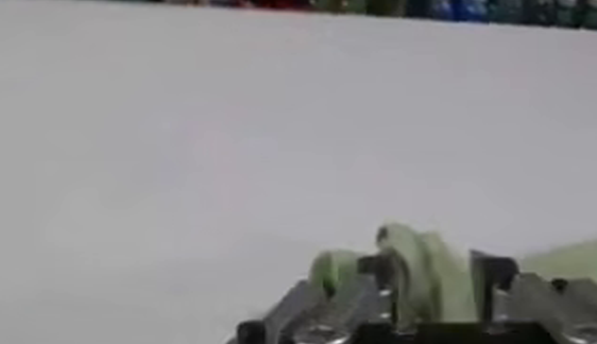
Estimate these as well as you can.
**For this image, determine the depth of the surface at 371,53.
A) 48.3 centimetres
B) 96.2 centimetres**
A

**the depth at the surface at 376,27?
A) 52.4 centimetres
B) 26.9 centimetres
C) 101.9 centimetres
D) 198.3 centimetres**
A

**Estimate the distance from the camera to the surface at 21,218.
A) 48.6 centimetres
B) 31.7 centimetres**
B

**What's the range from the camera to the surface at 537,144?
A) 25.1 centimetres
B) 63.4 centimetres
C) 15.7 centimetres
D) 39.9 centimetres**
D

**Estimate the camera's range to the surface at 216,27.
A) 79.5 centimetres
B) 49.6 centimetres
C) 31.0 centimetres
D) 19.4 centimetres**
B

